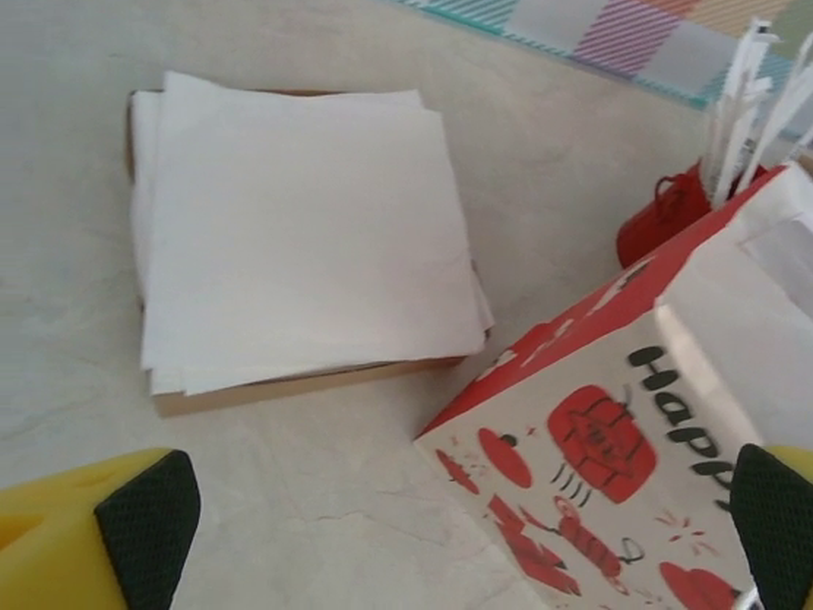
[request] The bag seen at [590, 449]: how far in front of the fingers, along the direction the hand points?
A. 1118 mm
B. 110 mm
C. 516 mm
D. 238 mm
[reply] B
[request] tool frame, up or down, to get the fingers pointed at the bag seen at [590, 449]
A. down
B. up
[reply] A
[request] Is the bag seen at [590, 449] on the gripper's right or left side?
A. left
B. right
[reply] B
